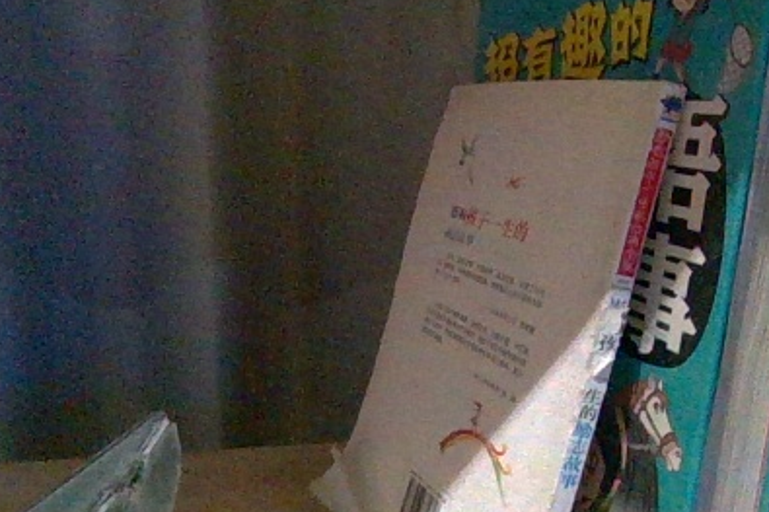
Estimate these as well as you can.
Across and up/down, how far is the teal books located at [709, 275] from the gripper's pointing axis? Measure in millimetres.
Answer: right 80 millimetres, then down 45 millimetres
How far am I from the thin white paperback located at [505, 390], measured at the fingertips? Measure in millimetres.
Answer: 185 millimetres
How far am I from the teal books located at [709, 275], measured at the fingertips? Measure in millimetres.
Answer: 157 millimetres
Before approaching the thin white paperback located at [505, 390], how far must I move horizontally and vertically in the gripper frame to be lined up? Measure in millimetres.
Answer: right 23 millimetres, then down 106 millimetres
